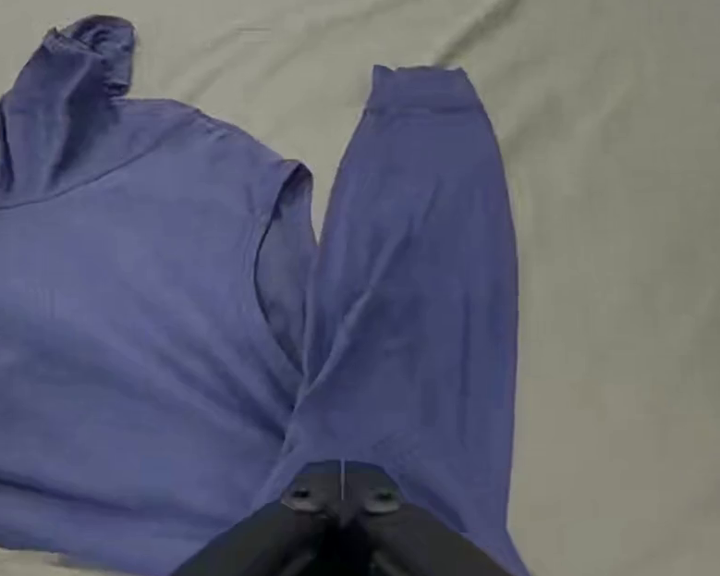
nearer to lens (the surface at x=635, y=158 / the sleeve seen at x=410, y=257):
the sleeve seen at x=410, y=257
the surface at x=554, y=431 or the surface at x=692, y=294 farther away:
the surface at x=692, y=294
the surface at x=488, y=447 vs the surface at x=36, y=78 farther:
the surface at x=36, y=78
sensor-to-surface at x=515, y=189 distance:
35.2 centimeters
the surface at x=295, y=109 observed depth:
39.4 centimeters
